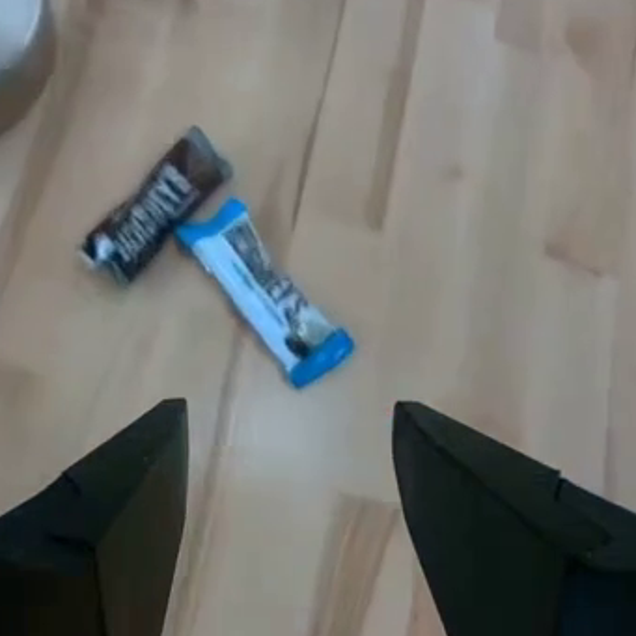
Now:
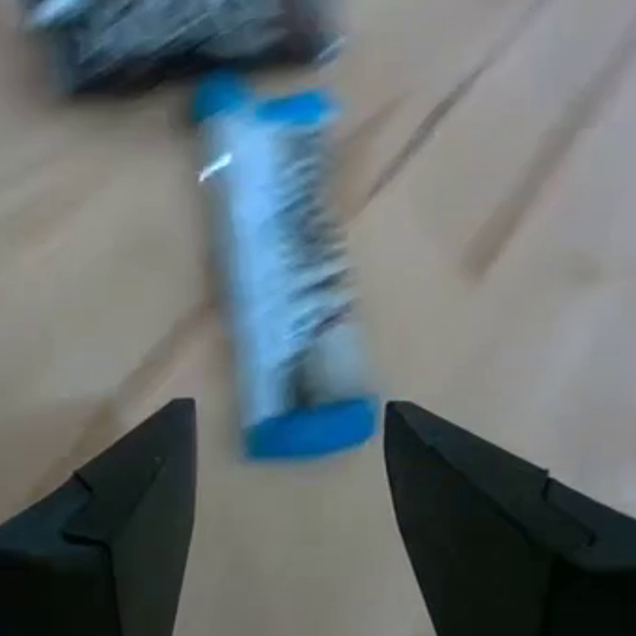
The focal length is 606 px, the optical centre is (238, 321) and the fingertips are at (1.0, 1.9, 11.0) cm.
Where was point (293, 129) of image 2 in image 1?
[230, 229]
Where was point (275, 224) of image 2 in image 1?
[245, 281]
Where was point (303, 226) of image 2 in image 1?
[261, 273]
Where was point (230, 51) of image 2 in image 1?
[178, 213]
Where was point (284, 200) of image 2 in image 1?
[246, 266]
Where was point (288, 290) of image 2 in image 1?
[268, 306]
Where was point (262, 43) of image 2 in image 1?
[191, 198]
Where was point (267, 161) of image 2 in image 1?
[227, 250]
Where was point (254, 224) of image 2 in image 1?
[236, 285]
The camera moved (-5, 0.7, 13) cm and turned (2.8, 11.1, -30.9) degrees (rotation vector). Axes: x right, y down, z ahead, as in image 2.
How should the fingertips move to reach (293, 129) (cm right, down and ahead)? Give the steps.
Match in image 1: (230, 229)
Lens distortion: small
Corrected for the turn = (230, 229) rotated by (-2.8, -11.1, 30.9) degrees = (158, 235)
Shift in x = 158 - 293 = -135 px
Pixels from centre = 158 - 238 = -80 px
Depth = (focal length * move right - pixels from centre * move ahead) / shift = (606 * (-5) - (-80) * 13) / (-135) = (-3030 - (-1040)) / (-135) = -1990 / (-135) = 14.7 cm
Right of the camera = (x - centre x) * depth / focal length = (293 - 238) * 14.7 / 606 = 1.3 cm
Down from the camera = (y - centre y) * depth / focal length = (129 - 321) * 14.7 / 606 = -4.7 cm
From the fingertips = (right, down, depth) - fingertips = (1.3, -4.7, 14.7) - (1.0, 1.9, 11.0) = (0.3, -6.6, 3.7) cm
Would the fingertips close on that exact spot? no
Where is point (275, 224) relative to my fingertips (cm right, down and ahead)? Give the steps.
Match in image 1: (245, 281)
Lens distortion: small
Corrected for the turn = (245, 281) rotated by (-2.8, -11.1, 30.9) degrees = (144, 287)
Shift in x = 144 - 275 = -131 px
Pixels from centre = 144 - 238 = -94 px
Depth = (focal length * move right - pixels from centre * move ahead) / shift = (606 * (-5) - (-94) * 13) / (-131) = (-3030 - (-1222)) / (-131) = -1808 / (-131) = 13.8 cm
Right of the camera = (x - centre x) * depth / focal length = (275 - 238) * 13.8 / 606 = 0.8 cm
Down from the camera = (y - centre y) * depth / focal length = (224 - 321) * 13.8 / 606 = -2.2 cm
From the fingertips = (right, down, depth) - fingertips = (0.8, -2.2, 13.8) - (1.0, 1.9, 11.0) = (-0.2, -4.1, 2.8) cm
Would the fingertips close on that exact spot? no
